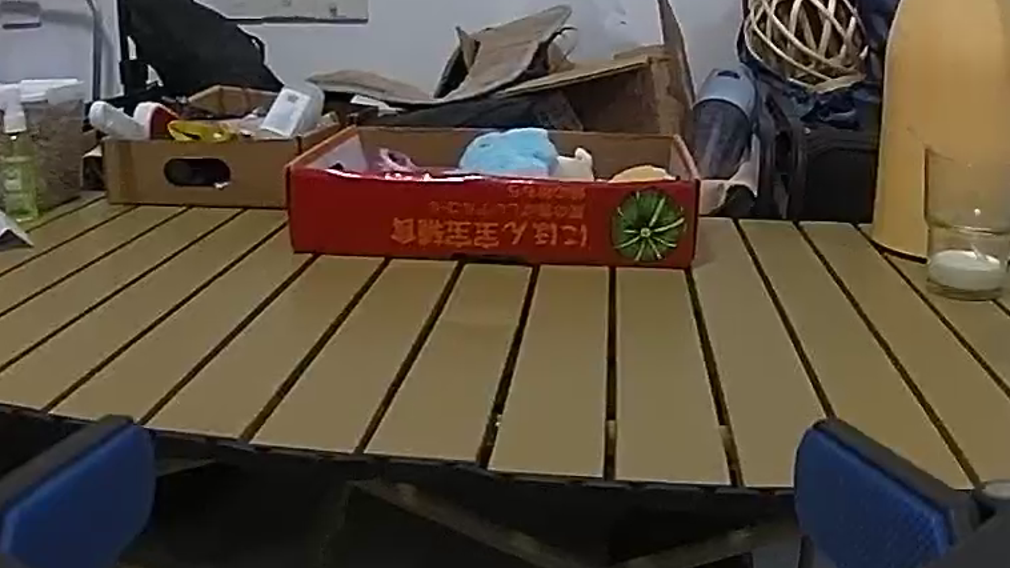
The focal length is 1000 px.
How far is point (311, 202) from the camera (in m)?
0.794
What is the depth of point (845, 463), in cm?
11.7
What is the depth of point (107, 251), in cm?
80.7
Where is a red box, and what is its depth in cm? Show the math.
Position in the image: (344, 202)
Opposite edges: (287, 190), (698, 202)
Apparent span = sqrt((698 - 287)^2 + (202 - 190)^2) = 411 px
Actual span ≈ 32.6 cm
Depth = focal length * actual span / apparent span = 1000 * 32.6 / 411 = 79.3 cm
